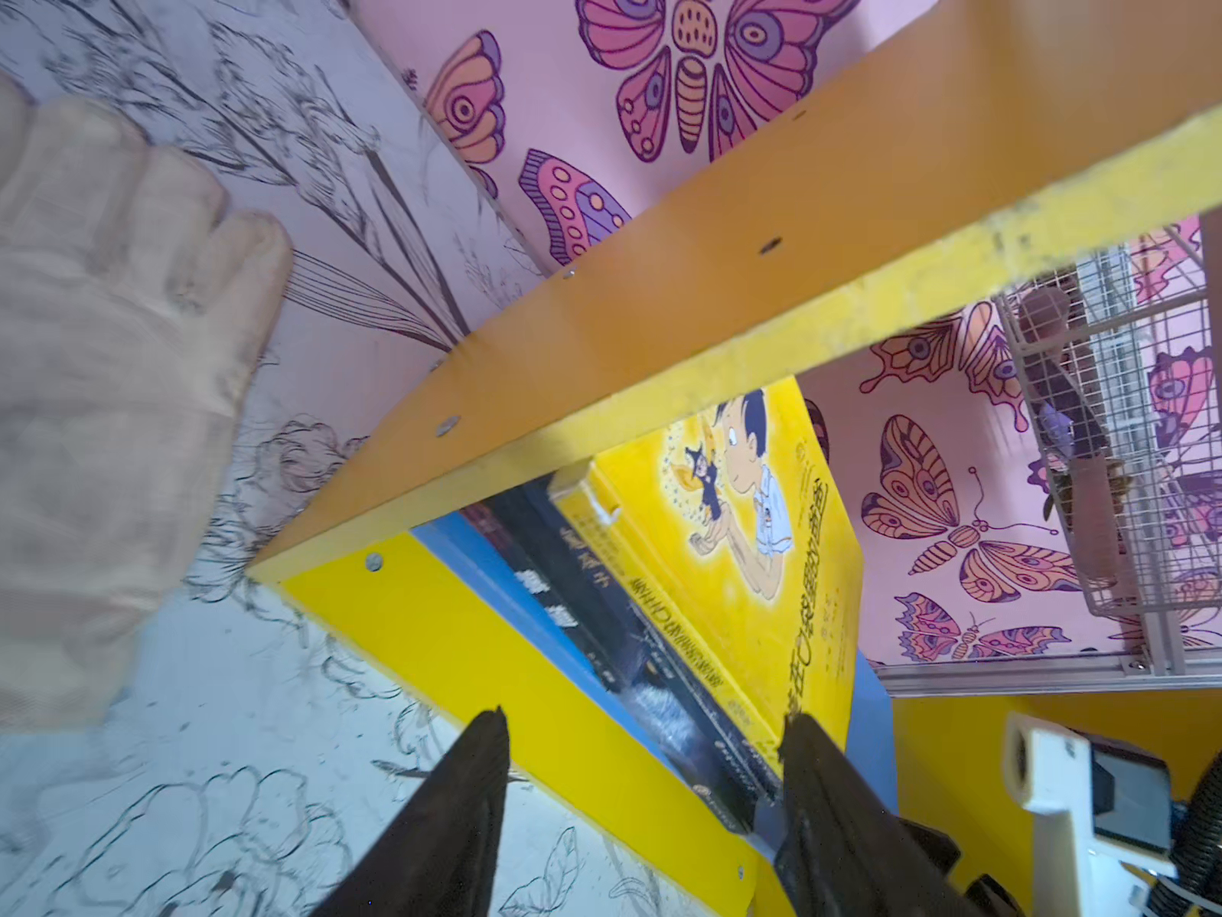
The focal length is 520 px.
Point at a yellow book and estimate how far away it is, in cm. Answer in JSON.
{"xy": [710, 514], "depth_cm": 19.6}
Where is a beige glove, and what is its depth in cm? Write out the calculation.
Position in the image: (109, 308)
Opposite edges: (114, 110), (114, 696)
Apparent size = 696 - 110 = 586 px
True size ~ 24.4 cm
Distance from the camera = focal length * true size / apparent size = 520 * 24.4 / 586 = 21.7 cm
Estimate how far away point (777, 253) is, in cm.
11.8
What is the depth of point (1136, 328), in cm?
44.1
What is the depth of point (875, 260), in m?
0.09
